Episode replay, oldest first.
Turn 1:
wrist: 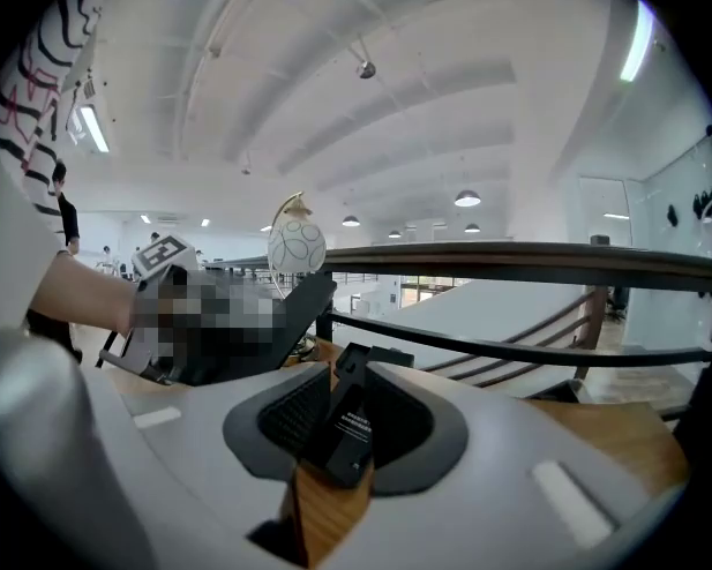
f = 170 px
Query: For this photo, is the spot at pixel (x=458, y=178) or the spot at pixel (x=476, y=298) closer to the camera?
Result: the spot at pixel (x=476, y=298)
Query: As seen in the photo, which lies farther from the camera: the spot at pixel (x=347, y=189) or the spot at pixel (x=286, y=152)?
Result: the spot at pixel (x=347, y=189)
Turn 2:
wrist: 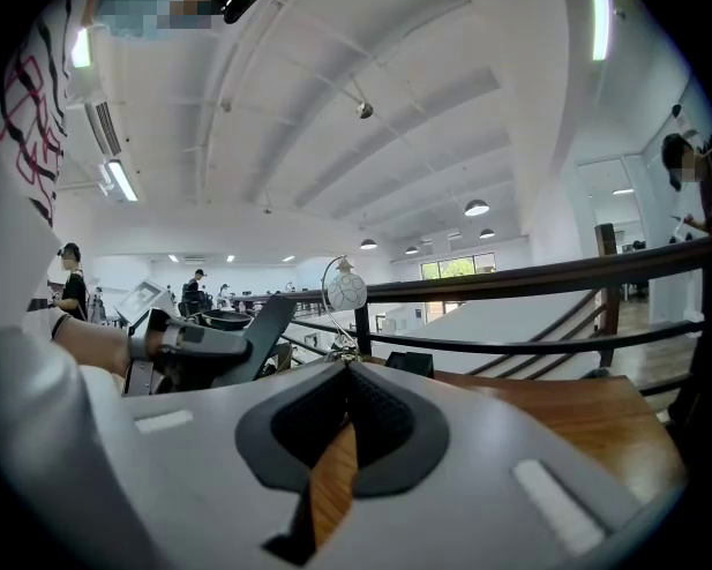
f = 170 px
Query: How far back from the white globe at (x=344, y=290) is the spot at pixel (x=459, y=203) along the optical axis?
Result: 456 cm
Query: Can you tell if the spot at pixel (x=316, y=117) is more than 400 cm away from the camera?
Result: no
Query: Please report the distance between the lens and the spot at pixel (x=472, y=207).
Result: 328 cm
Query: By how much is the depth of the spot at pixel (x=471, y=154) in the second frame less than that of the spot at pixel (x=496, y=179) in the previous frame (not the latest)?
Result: 73 cm
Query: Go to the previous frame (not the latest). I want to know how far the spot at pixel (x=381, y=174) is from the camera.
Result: 478 cm
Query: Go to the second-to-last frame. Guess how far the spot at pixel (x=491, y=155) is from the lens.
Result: 313 cm
